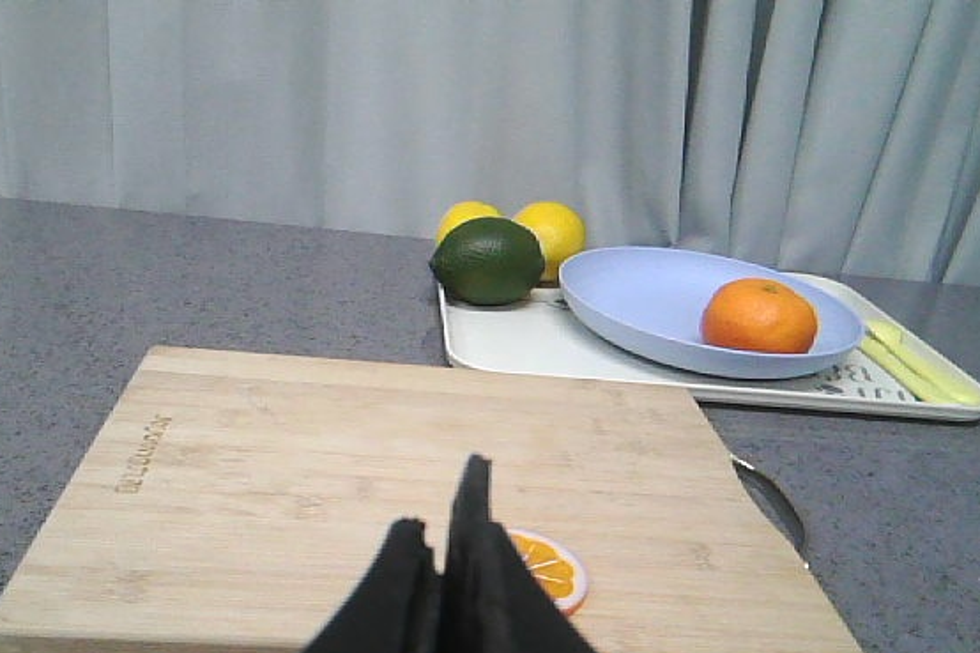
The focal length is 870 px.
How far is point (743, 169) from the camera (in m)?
0.832
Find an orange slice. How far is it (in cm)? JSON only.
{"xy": [551, 561], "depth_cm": 36.7}
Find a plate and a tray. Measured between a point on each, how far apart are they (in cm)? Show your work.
Plate: pixel (641, 299), depth ≈ 73.2 cm
Tray: pixel (531, 337), depth ≈ 63.8 cm
Offset across the image ≈ 10.7 cm
Depth offset = 73.2 − 63.8 = 9.4 cm
Distance = √(offset across the image² + depth offset²) = √(10.7² + 9.4²) = 14.2 cm
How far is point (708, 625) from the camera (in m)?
0.348
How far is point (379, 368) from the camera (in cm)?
52.4
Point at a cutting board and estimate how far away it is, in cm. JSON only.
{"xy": [232, 499], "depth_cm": 38.8}
